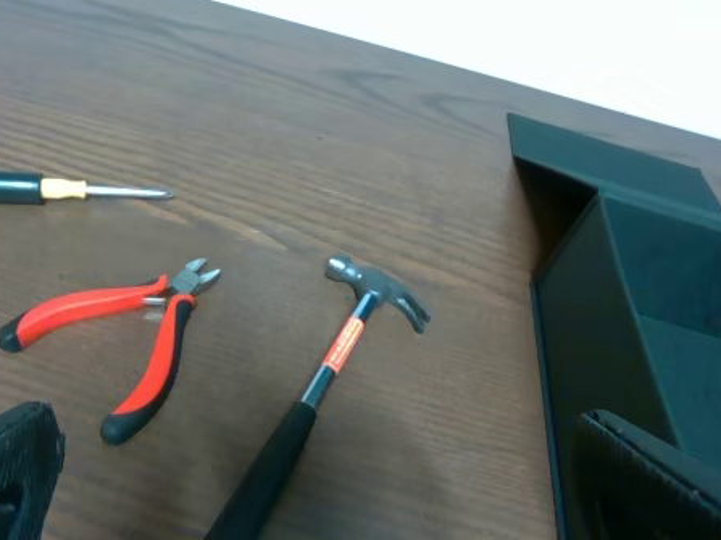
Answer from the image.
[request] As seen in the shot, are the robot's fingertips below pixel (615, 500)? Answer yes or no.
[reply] No.
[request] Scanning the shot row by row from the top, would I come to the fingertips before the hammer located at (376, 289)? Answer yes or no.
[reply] No.
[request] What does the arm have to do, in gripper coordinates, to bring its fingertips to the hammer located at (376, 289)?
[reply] Right 33 millimeters, down 80 millimeters and forward 190 millimeters.
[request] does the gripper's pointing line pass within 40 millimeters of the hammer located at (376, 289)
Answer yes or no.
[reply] No.
